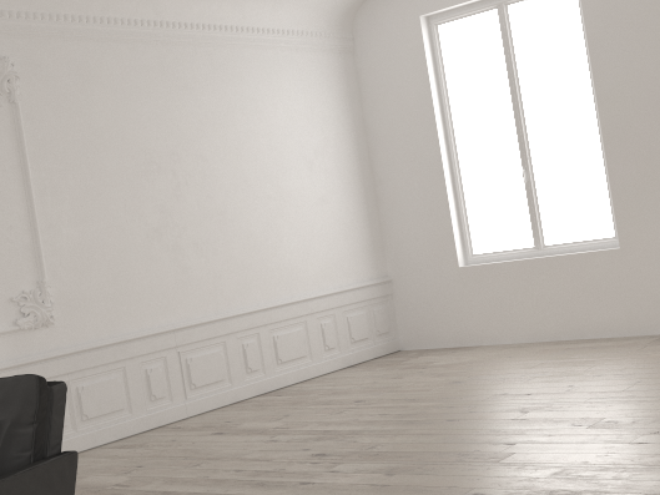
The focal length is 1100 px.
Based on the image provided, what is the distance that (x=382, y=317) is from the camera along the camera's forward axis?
11.8 meters

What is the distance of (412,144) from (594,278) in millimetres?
2397

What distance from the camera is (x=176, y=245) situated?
9563 mm

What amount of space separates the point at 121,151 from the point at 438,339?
422 cm

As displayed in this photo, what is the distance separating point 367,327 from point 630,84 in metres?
3.59

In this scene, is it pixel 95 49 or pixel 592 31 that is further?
pixel 592 31

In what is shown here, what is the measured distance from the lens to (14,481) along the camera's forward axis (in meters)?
4.62

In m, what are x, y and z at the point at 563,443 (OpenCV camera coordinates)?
(1.33, 1.11, 6.35)

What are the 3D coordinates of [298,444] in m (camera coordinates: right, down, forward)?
(-0.21, 1.34, 7.50)

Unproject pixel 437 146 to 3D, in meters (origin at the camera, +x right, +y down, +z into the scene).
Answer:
(1.11, -1.05, 11.45)

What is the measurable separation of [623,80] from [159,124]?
4230 mm

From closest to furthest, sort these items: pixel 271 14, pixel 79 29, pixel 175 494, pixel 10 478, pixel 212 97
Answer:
pixel 10 478 < pixel 175 494 < pixel 79 29 < pixel 212 97 < pixel 271 14

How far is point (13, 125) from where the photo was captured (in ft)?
27.4

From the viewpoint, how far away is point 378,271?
38.9 feet

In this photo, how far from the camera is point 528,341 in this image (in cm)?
1105

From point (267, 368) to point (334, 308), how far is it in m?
1.20

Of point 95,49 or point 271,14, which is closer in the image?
point 95,49

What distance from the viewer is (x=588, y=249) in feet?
35.2

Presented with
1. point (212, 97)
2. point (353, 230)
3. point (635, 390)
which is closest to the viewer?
point (635, 390)

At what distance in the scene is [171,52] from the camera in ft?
32.1

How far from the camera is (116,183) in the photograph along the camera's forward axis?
29.9 ft

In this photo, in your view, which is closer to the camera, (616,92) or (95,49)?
(95,49)

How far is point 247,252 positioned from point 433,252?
2289 millimetres
